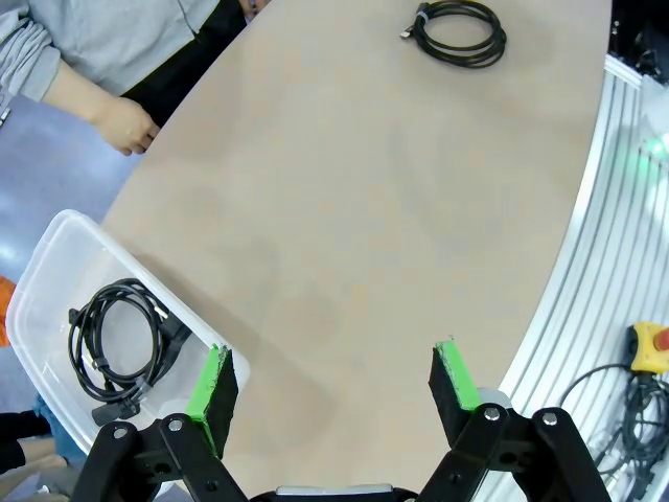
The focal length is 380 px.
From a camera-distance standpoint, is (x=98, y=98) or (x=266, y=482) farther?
(x=98, y=98)

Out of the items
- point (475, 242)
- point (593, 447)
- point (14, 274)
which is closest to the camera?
point (475, 242)

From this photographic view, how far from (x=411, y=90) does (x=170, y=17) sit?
17.21 inches

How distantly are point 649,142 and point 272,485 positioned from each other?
0.93 meters

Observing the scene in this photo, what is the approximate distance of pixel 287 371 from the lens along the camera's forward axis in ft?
1.42

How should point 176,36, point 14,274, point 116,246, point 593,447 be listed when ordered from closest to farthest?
point 116,246 < point 593,447 < point 176,36 < point 14,274

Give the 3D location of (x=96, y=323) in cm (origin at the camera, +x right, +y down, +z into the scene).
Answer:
(-32.7, 9.1, 44.5)

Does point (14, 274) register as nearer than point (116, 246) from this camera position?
No

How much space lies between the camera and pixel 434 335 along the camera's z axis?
1.381 ft

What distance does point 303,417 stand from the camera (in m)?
0.42

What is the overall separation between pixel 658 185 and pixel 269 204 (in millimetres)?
748

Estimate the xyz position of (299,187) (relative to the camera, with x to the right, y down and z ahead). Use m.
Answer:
(-0.045, -0.091, 0.486)

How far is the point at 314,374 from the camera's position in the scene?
42.7 centimetres

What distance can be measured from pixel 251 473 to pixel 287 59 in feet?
1.97

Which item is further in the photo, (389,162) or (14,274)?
(14,274)

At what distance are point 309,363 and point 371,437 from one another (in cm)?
11.4

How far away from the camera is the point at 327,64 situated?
53.3 centimetres

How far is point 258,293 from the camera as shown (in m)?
0.46

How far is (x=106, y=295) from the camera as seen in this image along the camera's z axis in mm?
436

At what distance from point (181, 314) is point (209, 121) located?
12.59 inches

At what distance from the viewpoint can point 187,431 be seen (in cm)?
8.8

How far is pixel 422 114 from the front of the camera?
49.0 cm

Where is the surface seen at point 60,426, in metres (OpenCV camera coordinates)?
(-1.184, 0.730, 1.212)
